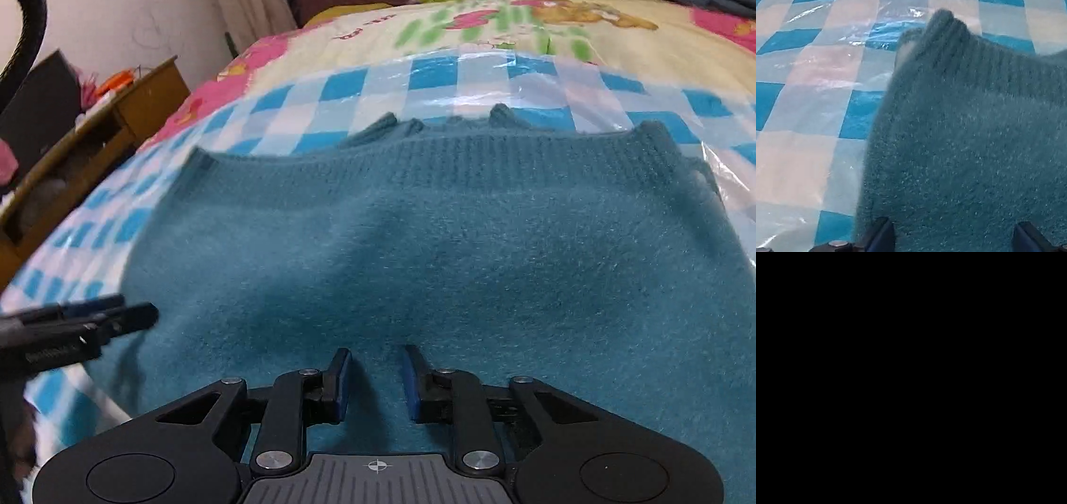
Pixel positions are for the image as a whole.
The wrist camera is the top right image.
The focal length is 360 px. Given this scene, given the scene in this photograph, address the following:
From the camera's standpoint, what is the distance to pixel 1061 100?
0.210 metres

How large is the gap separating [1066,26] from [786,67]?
29.1 cm

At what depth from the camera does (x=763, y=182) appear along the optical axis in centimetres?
19.4

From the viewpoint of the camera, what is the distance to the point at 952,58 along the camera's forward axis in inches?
8.65

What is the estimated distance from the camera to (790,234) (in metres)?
0.171

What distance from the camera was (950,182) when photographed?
0.158 metres

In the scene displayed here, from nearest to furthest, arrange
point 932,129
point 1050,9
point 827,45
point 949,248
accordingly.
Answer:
1. point 949,248
2. point 932,129
3. point 827,45
4. point 1050,9

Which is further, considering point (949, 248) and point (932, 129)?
point (932, 129)

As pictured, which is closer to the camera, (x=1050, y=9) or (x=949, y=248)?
(x=949, y=248)

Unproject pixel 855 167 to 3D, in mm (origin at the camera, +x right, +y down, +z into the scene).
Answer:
(-33, 24, 207)

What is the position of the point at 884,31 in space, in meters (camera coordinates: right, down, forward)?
(-0.026, -0.091, 0.332)

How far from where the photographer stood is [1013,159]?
6.68 inches

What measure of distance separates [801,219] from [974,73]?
133 mm

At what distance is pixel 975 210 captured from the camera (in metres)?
0.150

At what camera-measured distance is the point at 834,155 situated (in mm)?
212

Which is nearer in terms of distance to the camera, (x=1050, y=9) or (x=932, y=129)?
(x=932, y=129)

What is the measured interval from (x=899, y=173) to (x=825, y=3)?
28.7 centimetres

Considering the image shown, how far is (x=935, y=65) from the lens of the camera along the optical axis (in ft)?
0.696

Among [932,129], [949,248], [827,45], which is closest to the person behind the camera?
[949,248]

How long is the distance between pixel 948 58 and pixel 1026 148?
78mm

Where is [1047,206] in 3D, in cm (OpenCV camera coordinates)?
(6.2, 3.7, 15.2)

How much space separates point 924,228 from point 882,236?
0.087 ft

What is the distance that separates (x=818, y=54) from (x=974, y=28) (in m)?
0.155
